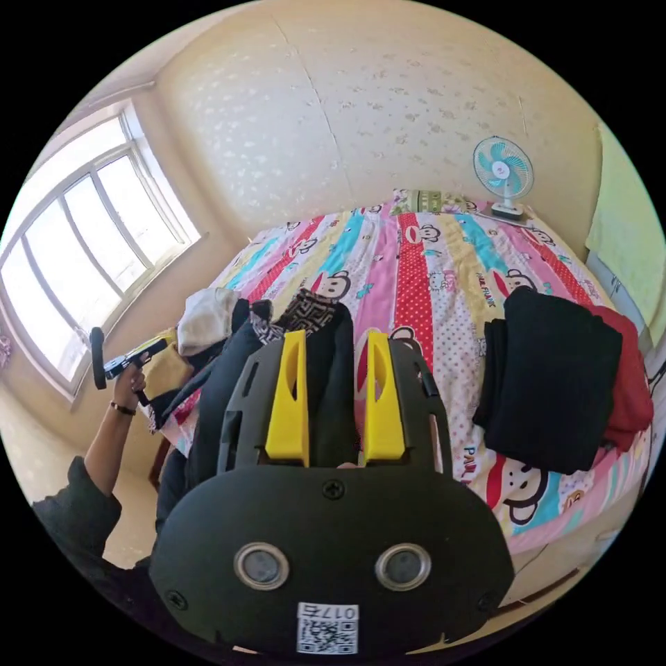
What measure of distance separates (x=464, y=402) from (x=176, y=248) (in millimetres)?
2693

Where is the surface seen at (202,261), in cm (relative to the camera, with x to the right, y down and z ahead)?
(-143.4, -86.2, 180.3)

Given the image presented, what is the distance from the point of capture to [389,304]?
692mm

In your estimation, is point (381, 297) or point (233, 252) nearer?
point (381, 297)

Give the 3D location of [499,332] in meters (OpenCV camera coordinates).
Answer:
(0.460, -0.018, 0.411)

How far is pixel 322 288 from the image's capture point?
0.864 m

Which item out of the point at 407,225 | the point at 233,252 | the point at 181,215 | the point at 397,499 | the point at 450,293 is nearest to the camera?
the point at 397,499

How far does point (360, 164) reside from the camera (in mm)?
1207

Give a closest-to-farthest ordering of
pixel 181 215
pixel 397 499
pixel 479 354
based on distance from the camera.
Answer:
pixel 397 499
pixel 479 354
pixel 181 215

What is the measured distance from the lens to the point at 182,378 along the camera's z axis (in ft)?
2.314

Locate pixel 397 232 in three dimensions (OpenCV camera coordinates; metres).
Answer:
(0.415, -0.665, 1.066)

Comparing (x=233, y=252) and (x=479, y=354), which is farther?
(x=233, y=252)

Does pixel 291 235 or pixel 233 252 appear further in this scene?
pixel 233 252

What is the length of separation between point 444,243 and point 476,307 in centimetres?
49.8

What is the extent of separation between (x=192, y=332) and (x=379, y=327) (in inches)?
30.86

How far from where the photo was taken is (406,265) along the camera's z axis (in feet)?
2.664

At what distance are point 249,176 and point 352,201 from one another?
43.11 inches

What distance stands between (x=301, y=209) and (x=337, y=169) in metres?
0.556

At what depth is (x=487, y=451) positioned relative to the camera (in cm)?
29.9

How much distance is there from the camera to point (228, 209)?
5.978 ft

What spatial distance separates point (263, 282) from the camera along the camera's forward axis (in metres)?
1.121

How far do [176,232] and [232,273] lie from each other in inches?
45.91

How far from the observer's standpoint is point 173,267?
1.532m
